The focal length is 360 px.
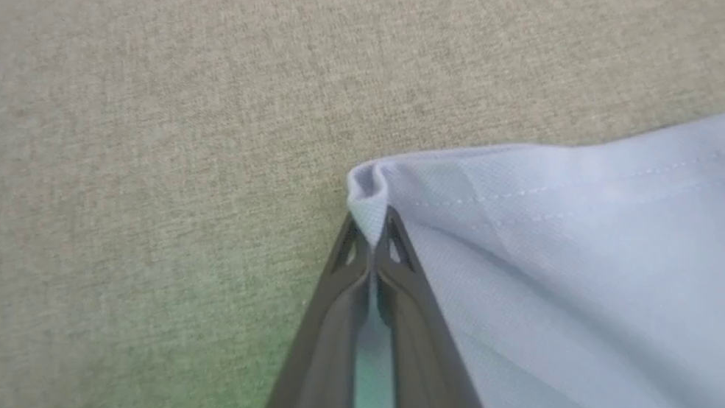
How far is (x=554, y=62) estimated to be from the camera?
0.111 metres

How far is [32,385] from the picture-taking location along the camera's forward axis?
99mm

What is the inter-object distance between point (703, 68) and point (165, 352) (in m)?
0.184

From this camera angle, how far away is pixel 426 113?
0.110 m

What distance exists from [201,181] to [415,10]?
0.288 feet

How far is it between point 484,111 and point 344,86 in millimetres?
44

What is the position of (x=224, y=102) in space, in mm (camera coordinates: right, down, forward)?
(-44, -32, 112)

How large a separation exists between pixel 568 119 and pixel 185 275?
123mm

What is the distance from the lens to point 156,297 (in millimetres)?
102

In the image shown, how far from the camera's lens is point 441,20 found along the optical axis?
0.377 feet

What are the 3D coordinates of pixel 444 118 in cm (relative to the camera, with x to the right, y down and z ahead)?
(2.5, -2.6, 10.9)

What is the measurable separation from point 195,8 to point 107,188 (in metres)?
0.067

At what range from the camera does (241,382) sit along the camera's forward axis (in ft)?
0.316

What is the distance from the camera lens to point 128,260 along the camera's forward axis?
0.104m

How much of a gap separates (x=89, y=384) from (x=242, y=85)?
3.86 inches

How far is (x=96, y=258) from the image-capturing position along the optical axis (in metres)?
0.105

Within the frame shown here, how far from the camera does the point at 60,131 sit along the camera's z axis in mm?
112

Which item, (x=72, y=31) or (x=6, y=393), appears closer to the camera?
(x=6, y=393)

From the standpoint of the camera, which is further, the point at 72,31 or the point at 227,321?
the point at 72,31

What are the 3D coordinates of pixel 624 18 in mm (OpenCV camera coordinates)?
(86, -61, 113)
